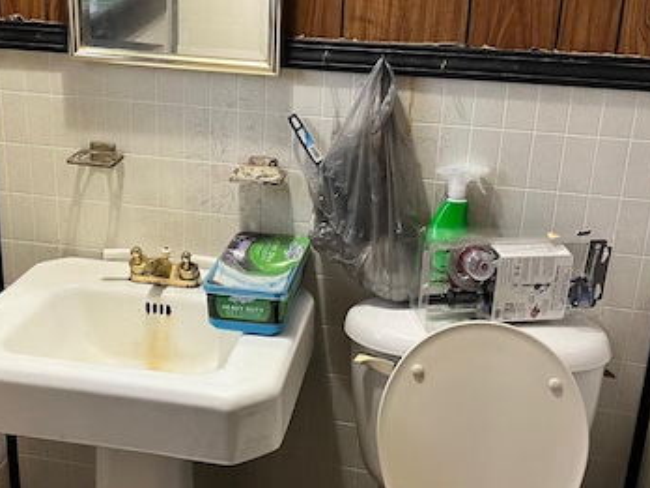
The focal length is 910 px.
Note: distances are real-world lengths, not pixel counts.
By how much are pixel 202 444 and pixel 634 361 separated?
0.83m

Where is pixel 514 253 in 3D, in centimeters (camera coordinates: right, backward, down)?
(31, -153, 1)

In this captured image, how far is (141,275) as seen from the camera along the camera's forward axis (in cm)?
171

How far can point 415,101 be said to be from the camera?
160 centimetres

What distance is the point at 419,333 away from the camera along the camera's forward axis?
1.58 meters

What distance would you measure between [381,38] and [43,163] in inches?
28.0

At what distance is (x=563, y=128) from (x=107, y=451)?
97 centimetres

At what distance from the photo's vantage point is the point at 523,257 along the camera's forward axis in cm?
152

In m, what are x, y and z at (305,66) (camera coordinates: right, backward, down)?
(-0.03, -1.60, -0.32)

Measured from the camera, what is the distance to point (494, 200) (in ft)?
5.43

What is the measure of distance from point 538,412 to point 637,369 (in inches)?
12.9

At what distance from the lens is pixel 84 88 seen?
1.69 metres

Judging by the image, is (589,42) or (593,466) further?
(593,466)

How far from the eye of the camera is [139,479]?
1.60 meters

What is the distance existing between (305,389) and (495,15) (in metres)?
0.81

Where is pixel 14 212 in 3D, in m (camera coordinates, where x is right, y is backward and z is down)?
(-0.63, -1.81, -0.06)

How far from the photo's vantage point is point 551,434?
1511 mm

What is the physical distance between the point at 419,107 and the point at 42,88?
2.35ft

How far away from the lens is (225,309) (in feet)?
5.12
